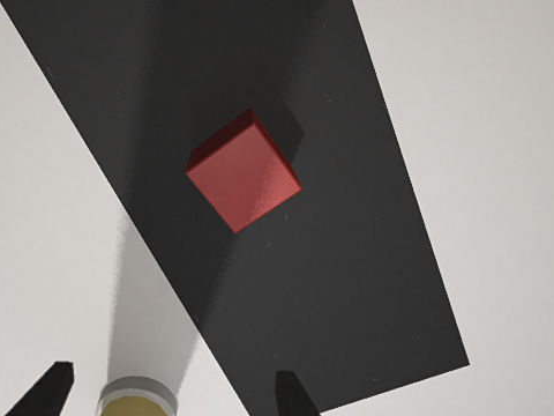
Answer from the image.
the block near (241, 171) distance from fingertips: 0.187 m.
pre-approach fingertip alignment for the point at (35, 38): 0.131 m to the left, 0.114 m up.
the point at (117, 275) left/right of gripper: Left.
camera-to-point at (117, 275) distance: 0.429 m.
